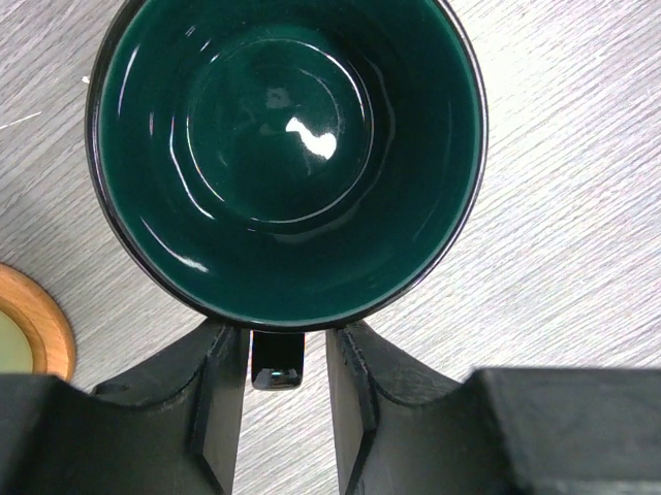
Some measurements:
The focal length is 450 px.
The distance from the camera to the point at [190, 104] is 0.146 metres.
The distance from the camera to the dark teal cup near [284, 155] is 0.161 metres.
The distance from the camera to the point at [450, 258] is 0.215 metres.
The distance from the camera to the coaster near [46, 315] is 0.189 metres.
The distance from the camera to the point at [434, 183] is 0.121 metres.
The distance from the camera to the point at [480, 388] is 0.036 metres.
